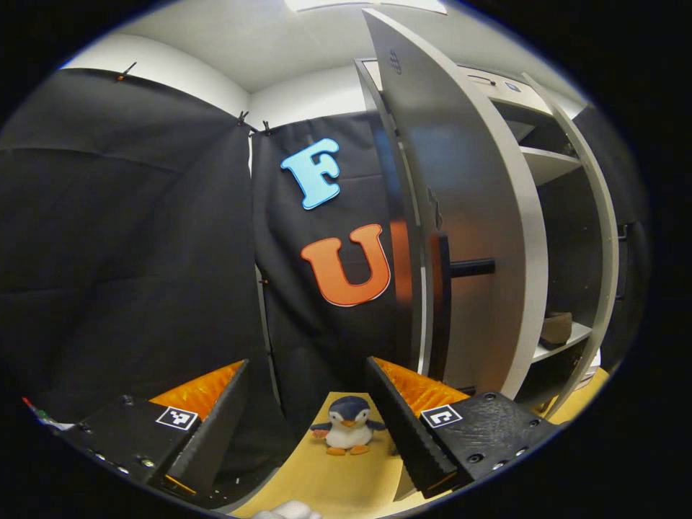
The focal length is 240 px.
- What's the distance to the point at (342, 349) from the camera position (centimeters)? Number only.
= 111.8
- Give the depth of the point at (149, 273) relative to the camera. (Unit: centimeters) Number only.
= 54.5
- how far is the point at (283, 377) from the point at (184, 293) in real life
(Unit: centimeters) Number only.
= 83.1
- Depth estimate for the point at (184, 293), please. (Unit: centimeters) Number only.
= 68.5
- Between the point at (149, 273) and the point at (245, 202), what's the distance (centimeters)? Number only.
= 66.9
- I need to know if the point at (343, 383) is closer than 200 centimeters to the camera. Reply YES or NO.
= YES
